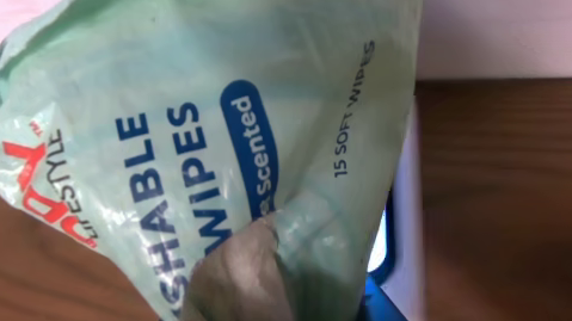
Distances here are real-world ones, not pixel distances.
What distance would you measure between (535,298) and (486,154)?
3.08 inches

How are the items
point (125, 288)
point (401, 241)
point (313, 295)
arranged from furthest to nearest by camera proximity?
1. point (125, 288)
2. point (401, 241)
3. point (313, 295)

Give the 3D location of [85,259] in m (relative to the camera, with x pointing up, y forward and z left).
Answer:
(-0.064, 0.242, 0.129)

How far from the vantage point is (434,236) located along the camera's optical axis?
0.707 ft

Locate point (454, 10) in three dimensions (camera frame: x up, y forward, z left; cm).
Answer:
(7.6, 19.7, -8.5)

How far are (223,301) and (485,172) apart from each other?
20.1 cm

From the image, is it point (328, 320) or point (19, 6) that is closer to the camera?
point (328, 320)

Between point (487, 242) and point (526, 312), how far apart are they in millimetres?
36

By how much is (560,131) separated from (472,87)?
5.3 centimetres

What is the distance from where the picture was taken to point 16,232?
25.6 cm

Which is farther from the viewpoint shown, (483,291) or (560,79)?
(560,79)

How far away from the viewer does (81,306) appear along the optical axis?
23.2 centimetres

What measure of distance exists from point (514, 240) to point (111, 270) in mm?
232

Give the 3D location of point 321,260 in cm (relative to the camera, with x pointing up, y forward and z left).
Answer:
(-1.8, 7.1, -0.6)

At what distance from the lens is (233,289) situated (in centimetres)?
6.5

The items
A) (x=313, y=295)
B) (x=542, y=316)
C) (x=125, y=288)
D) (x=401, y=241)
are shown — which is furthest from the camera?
(x=125, y=288)

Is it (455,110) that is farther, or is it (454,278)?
(455,110)

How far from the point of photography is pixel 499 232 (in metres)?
0.21

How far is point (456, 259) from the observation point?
21.0cm

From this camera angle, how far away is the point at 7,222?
26.0cm

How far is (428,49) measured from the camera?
0.23 metres

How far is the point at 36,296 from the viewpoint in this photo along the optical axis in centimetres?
23.8

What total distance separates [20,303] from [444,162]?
10.87 inches
